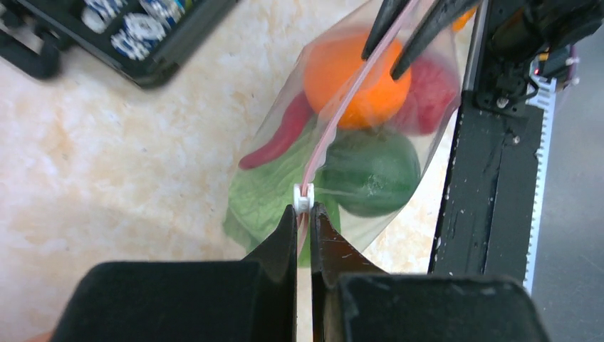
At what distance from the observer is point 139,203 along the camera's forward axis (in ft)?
1.121

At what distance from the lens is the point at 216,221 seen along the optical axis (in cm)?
34.8

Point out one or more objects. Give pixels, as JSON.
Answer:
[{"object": "pink zipper", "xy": [342, 107]}, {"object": "red chilli", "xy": [281, 135]}]

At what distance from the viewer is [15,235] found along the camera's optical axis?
322 millimetres

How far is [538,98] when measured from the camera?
1.383 feet

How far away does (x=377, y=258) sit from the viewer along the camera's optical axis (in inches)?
14.32

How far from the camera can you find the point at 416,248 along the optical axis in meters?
0.371

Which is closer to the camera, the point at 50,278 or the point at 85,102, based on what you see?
the point at 50,278

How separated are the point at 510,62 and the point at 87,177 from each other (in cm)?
54.3

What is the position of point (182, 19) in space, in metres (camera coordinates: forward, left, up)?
(0.328, 0.134, 0.163)

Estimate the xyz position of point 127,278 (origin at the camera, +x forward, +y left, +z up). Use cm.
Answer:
(3.4, 2.0, -1.2)

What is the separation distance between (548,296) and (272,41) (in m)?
0.469

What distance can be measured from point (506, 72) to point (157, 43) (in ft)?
1.424

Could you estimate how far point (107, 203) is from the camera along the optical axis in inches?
13.30

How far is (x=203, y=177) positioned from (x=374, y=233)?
0.208m

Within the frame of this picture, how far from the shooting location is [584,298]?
14.91 inches

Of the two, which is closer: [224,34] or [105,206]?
[105,206]
